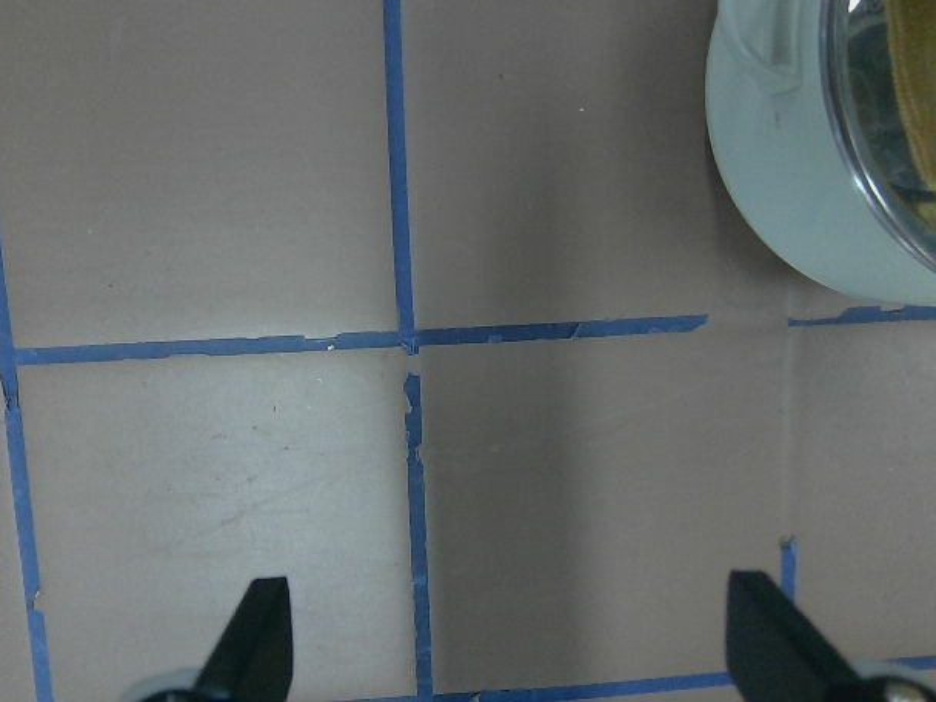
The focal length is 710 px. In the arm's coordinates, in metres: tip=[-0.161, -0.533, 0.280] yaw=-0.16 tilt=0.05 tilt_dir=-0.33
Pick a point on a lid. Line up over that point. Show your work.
Lid: pixel (896, 10)
Going straight down, the gripper lands at: (444, 377)
Error right in the image: about 0.189 m
Error up in the image: about 0.177 m
Image right, in the arm's axes = (cos(yaw), sin(yaw)) = (cos(-0.16), sin(-0.16)) = (0.987, -0.159)
Image up, in the arm's axes = (-sin(yaw), cos(yaw)) = (0.159, 0.987)
Move = error right * image right + error up * image up = 0.189 * (0.987, -0.159) + 0.177 * (0.159, 0.987) = (0.215, 0.145) m
Goal = tip + move = (-0.161, -0.533) + (0.215, 0.145) = (0.054, -0.388) m
Length of the move = sqrt(0.215^2 + 0.145^2) = 0.259 m
Lined up before moving (within 0.02 m)? 0.259 >= 0.02, so no
